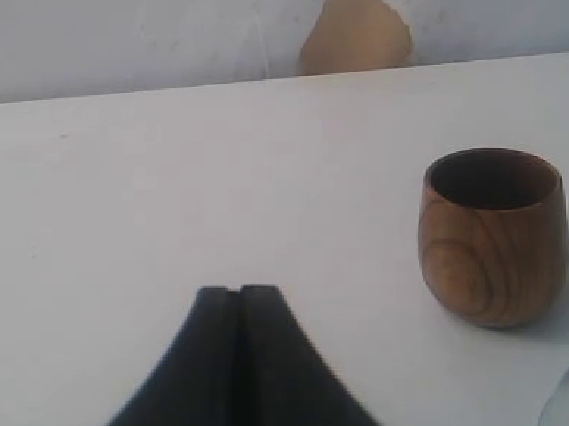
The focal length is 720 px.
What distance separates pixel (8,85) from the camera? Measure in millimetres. 730 mm.
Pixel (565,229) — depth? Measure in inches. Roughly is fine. 15 in.
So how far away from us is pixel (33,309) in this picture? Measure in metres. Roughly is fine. 0.43 m.
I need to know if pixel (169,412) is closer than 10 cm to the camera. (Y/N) Y.
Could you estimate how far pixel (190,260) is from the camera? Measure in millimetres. 460 mm.
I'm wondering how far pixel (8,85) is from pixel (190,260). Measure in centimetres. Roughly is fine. 39 cm.
